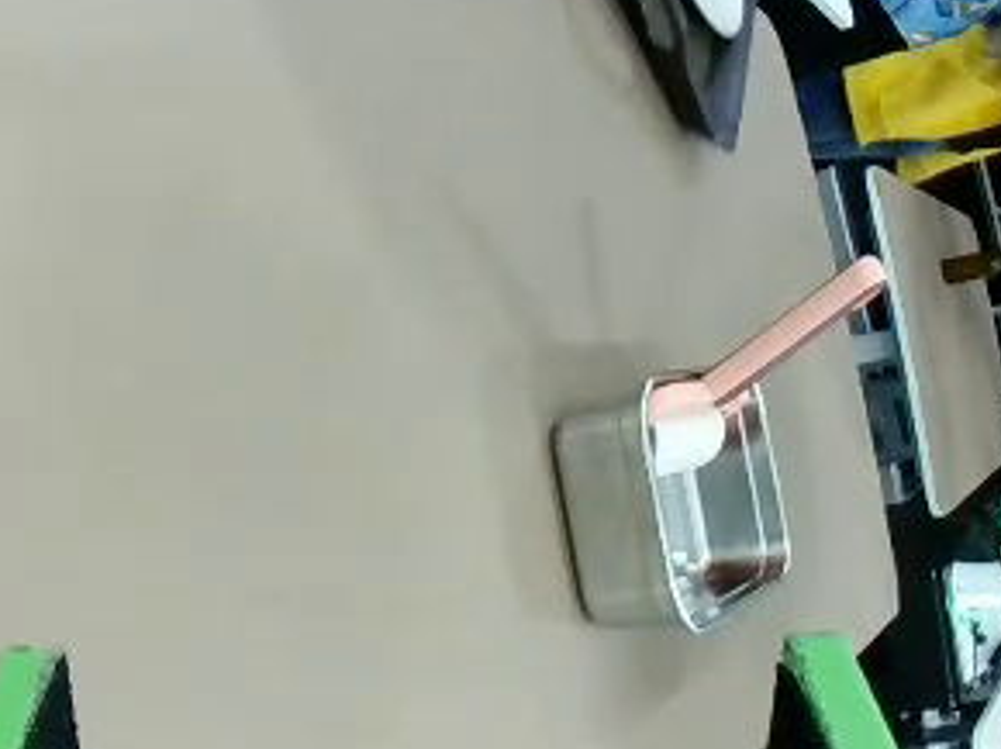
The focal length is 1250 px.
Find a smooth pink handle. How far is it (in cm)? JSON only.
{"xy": [861, 281], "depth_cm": 58.9}
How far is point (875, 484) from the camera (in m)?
1.120
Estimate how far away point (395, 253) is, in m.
0.529
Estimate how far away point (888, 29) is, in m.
1.953
